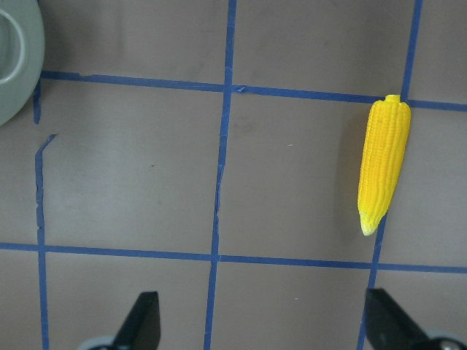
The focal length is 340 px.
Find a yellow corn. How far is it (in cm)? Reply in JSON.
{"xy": [388, 127], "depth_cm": 41.6}
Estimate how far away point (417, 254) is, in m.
0.504
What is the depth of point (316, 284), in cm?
50.9
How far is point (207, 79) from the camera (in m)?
0.440
